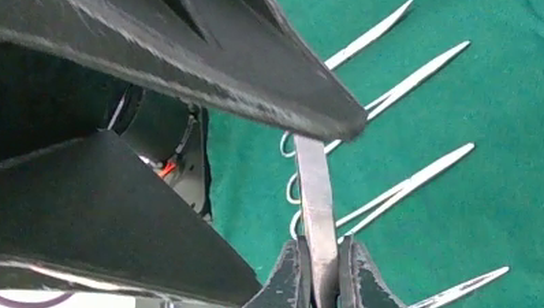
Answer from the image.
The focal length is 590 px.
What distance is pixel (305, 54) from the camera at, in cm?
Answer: ~14.0 cm
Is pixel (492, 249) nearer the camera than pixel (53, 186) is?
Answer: no
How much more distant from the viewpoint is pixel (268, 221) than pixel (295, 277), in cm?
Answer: ~31.5 cm
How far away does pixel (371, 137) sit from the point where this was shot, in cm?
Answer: ~38.6 cm
